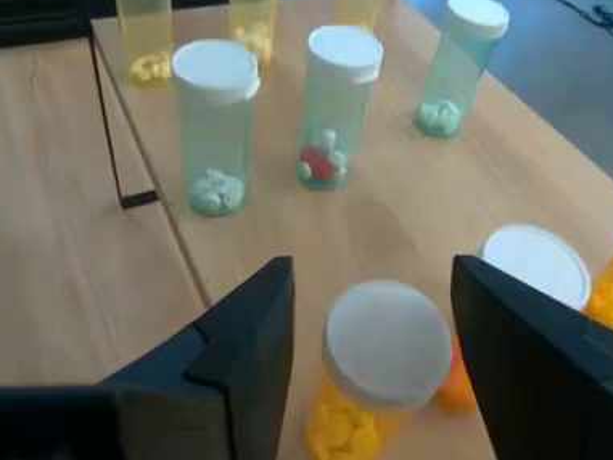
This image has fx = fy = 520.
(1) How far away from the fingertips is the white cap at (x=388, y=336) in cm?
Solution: 1.2
